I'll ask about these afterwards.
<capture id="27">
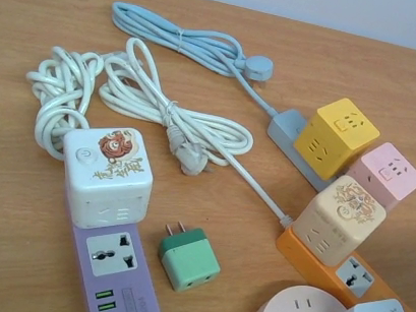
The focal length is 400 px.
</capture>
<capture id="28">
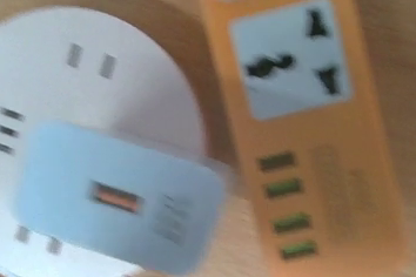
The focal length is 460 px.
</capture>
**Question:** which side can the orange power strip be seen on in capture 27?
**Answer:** Right.

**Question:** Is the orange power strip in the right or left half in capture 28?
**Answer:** Right.

